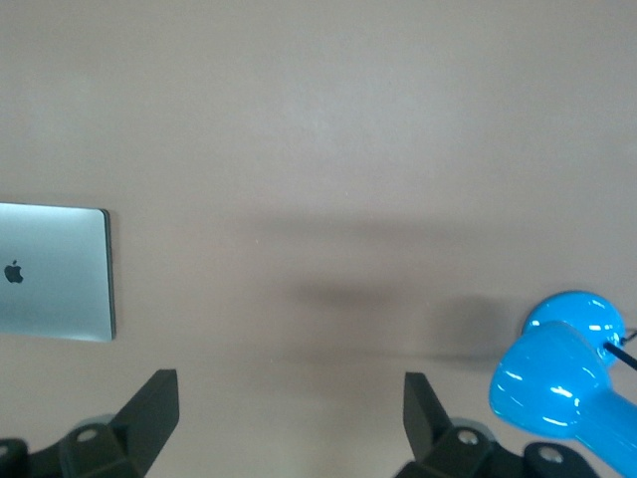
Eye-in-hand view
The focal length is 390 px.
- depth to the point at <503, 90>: 20 inches
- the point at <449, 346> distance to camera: 23 inches
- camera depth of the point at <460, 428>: 4 inches
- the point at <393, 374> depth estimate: 24 inches
